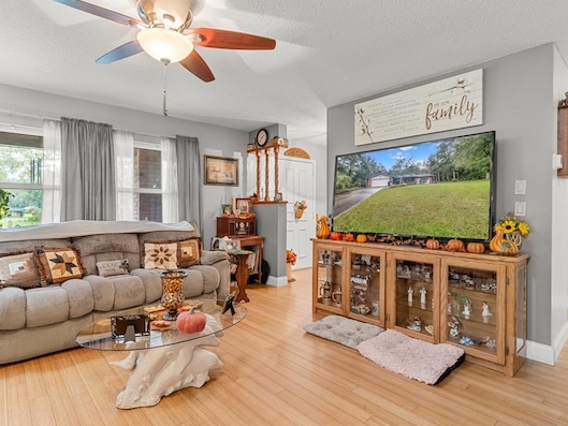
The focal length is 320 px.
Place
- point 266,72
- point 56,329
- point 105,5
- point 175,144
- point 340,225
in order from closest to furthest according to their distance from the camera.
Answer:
point 105,5 < point 56,329 < point 266,72 < point 340,225 < point 175,144

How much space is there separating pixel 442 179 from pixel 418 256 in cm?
75

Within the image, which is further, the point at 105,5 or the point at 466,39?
the point at 466,39

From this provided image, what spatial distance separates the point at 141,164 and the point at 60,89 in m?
1.27

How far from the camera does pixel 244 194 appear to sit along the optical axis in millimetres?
5437

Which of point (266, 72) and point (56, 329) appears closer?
point (56, 329)

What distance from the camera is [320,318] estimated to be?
3.57 m

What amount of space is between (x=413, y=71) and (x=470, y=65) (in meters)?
0.47

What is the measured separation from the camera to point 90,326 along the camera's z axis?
2151mm

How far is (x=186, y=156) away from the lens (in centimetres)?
464

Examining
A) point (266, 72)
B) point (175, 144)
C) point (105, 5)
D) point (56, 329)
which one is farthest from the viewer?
point (175, 144)

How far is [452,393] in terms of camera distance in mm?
2195

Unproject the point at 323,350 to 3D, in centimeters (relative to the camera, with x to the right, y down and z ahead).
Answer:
(33, 118, 276)

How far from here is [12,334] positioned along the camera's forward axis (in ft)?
7.64

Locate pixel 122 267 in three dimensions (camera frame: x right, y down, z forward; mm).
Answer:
(-1763, 599, 3370)

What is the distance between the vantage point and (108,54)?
2.11m

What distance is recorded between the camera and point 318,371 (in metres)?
2.40

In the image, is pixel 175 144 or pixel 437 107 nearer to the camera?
pixel 437 107

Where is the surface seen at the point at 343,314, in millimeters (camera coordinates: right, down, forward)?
(630, 1106, 3498)

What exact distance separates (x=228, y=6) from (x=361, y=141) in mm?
2203

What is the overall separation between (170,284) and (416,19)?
257 centimetres

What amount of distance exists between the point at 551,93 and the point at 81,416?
398 cm

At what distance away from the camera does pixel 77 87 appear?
3389mm
